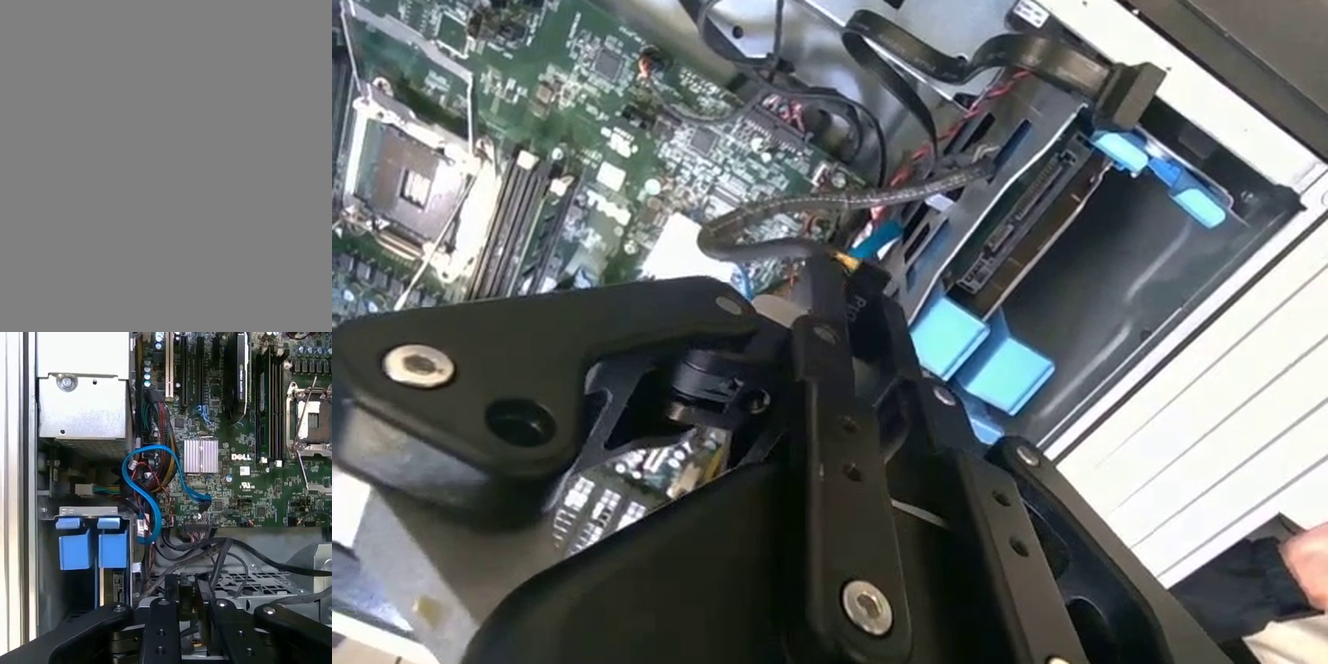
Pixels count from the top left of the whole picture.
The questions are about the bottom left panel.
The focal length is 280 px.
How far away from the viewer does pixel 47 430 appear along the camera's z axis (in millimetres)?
196

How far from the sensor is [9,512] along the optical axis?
35.1 centimetres

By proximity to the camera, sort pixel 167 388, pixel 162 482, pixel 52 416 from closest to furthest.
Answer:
pixel 52 416 → pixel 162 482 → pixel 167 388

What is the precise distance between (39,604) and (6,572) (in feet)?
0.619

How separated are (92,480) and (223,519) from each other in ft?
0.567

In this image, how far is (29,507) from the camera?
7.58 inches

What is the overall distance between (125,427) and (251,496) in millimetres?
220

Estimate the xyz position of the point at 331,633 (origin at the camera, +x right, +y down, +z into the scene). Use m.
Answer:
(0.054, 0.045, 0.088)

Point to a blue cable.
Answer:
[148,498]

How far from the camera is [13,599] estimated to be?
35.0 centimetres

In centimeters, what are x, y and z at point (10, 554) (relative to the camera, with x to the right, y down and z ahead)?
(-20.3, 7.4, 35.1)

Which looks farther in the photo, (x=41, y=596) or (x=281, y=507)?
(x=281, y=507)

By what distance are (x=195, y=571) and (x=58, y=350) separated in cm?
28.8

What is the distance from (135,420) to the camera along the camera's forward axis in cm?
31.3

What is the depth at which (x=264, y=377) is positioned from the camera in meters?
0.346

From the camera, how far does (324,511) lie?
37.1 centimetres

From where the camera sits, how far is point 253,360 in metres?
0.352

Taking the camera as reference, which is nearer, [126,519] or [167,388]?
[126,519]
